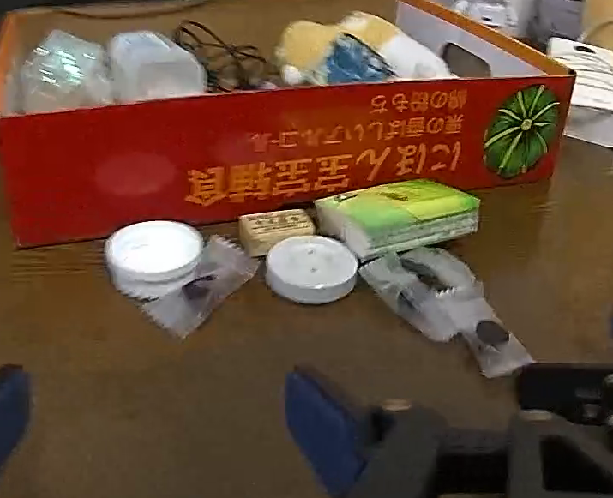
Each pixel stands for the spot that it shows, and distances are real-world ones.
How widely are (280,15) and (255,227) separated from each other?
0.871ft

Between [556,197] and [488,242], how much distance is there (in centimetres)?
8.4

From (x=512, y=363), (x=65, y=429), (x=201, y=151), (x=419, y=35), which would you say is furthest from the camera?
(x=419, y=35)

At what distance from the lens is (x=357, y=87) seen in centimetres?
30.6

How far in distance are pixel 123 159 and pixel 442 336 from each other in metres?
0.162

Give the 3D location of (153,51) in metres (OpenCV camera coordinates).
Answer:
(-0.086, -0.114, 0.350)

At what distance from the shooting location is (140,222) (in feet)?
0.940

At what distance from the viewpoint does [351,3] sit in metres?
0.515

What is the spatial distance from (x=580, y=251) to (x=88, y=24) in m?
0.375

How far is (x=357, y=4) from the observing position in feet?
1.701

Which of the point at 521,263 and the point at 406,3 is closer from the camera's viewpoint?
the point at 521,263

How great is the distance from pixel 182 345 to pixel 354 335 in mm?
70

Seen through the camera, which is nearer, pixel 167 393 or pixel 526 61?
pixel 167 393

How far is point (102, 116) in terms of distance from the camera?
0.872ft

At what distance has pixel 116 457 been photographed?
0.198 meters

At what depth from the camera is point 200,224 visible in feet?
1.048

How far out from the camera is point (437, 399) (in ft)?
0.768

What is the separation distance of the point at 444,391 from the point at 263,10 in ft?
1.184

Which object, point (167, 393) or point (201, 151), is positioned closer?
point (167, 393)

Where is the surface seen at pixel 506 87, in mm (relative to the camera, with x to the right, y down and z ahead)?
(115, -87, 341)

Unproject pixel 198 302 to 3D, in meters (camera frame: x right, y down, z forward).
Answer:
(-0.044, 0.022, 0.262)

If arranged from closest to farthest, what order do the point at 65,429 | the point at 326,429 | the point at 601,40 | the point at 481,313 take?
the point at 326,429 → the point at 65,429 → the point at 481,313 → the point at 601,40

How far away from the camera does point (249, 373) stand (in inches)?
9.39
